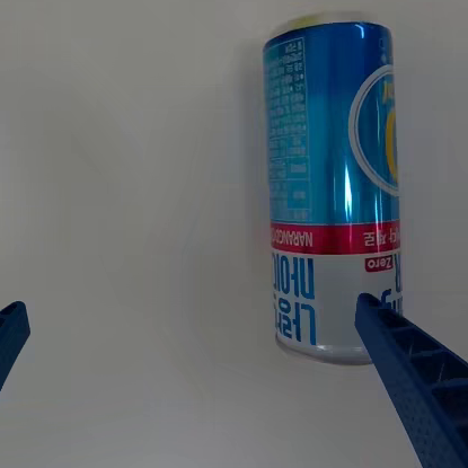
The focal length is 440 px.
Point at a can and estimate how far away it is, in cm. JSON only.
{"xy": [333, 194], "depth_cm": 16.5}
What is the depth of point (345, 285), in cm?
16.4
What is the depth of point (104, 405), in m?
0.22
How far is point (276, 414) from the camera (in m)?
0.21
